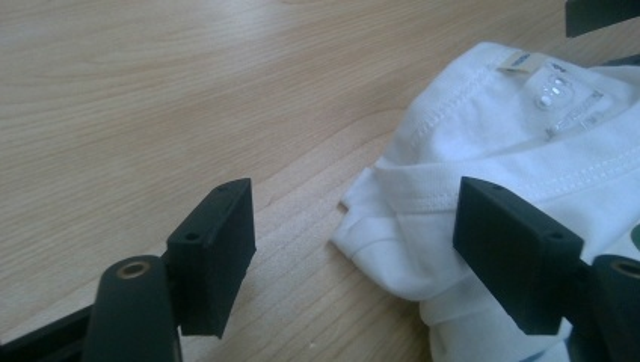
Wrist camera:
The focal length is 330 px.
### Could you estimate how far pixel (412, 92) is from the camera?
19.7 cm

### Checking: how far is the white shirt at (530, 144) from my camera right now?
11.3 cm

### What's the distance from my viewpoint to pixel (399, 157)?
13.3 cm

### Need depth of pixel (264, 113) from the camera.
16.9 cm

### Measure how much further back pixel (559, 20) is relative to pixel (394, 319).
13.8 cm

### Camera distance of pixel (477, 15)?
25.1 cm

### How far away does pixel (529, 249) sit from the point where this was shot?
6.6 cm

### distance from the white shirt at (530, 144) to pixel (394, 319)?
8.4 cm

